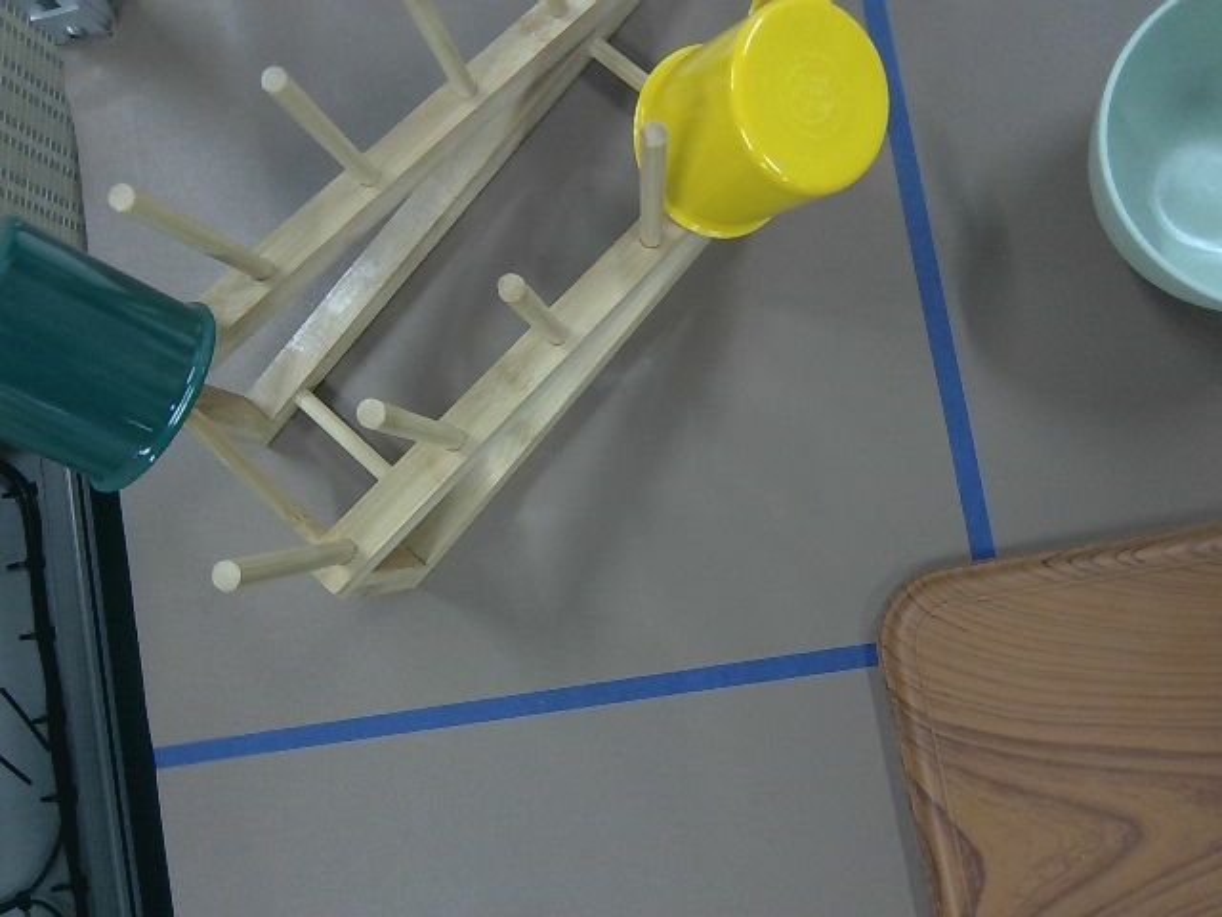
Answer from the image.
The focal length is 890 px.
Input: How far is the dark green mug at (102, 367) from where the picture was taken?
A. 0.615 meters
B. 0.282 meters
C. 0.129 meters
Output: B. 0.282 meters
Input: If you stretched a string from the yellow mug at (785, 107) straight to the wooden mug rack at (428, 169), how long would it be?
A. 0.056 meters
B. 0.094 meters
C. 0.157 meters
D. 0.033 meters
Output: C. 0.157 meters
